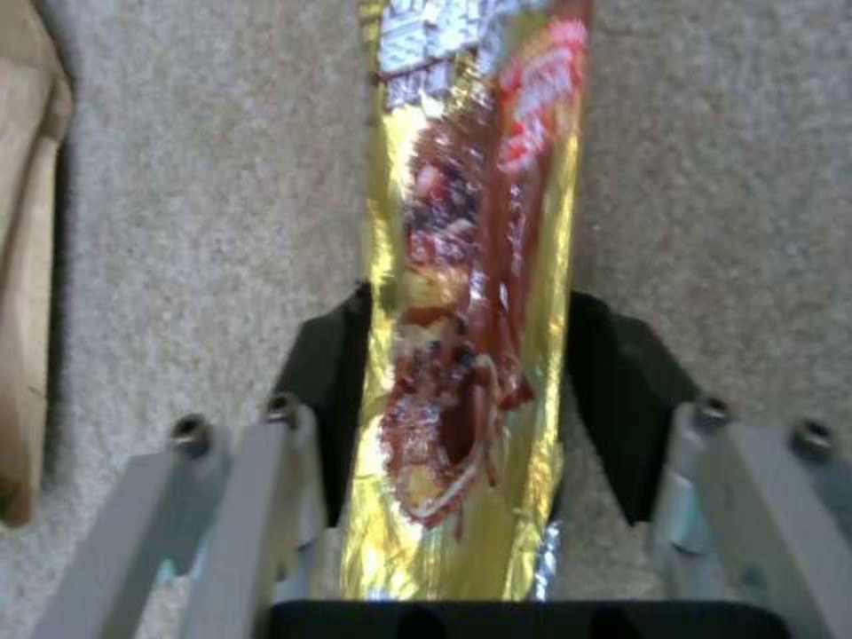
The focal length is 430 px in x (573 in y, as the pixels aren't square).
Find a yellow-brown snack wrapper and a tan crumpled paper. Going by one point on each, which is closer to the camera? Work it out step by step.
Yellow-brown snack wrapper: pixel (469, 294), depth ≈ 11.3 cm
Tan crumpled paper: pixel (27, 265), depth ≈ 17.4 cm
Compare the depths: 11.3 < 17.4
Answer: yellow-brown snack wrapper
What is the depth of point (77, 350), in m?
0.185
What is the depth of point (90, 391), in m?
0.185
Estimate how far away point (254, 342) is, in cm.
16.3
